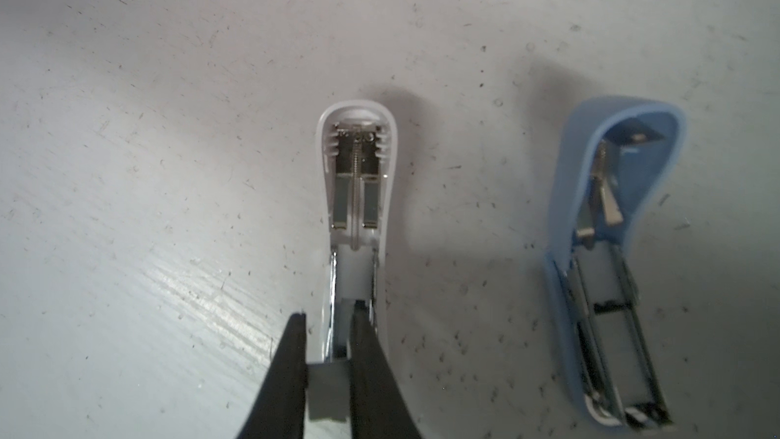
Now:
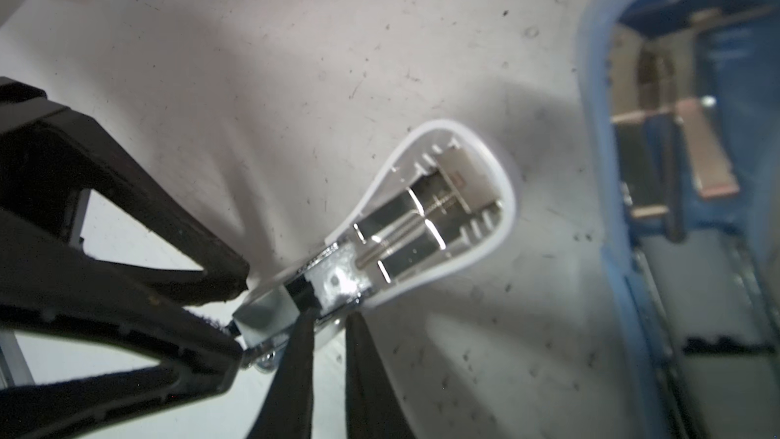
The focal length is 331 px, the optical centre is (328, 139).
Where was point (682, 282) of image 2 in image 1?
[591, 272]
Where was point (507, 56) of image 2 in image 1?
[484, 118]
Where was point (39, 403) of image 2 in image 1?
moved
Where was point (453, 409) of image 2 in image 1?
[447, 376]
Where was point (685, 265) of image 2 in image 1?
[592, 262]
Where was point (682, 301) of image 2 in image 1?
[591, 283]
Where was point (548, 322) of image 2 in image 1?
[509, 304]
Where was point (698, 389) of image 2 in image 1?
[597, 332]
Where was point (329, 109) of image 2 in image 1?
hidden
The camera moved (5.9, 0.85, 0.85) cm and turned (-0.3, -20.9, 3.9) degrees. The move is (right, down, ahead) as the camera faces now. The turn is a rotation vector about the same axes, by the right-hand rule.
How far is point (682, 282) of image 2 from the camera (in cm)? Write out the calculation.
In image 1: (591, 272)
Lens distortion: small, but non-square pixels can throw off triangulation
Depth ≈ 6.8 cm
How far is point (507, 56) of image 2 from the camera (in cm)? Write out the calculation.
In image 1: (484, 118)
Lens distortion: small
With the camera's turn undone = (484, 118) rotated by (0.3, 20.9, -3.9) degrees = (670, 91)
Disparity in x = 670 − 507 = 163 px
Pixels from centre = 670 − 328 = 342 px
Depth = (focal length × move right − pixels from centre × move ahead) ÷ disparity = (331 × 5.9 − 342 × 0.85) ÷ 163 = (1952.9 − 290.7) ÷ 163 = 1662.2 ÷ 163 = 10.2 cm
